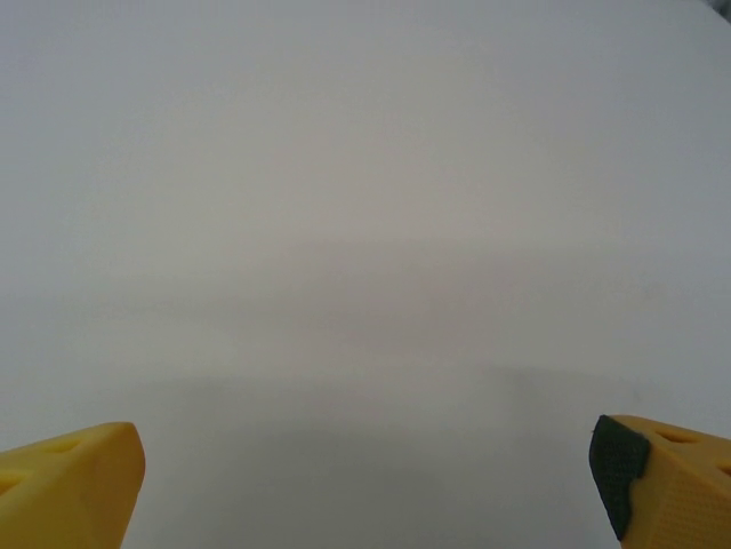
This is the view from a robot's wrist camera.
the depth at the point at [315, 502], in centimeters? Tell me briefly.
Somewhere near 13.0 centimeters.
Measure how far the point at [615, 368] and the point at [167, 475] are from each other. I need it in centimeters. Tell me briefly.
approx 15.7 centimeters
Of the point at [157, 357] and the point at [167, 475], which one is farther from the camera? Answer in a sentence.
That would be the point at [157, 357].
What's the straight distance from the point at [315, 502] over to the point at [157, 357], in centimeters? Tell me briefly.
Approximately 7.5 centimeters.
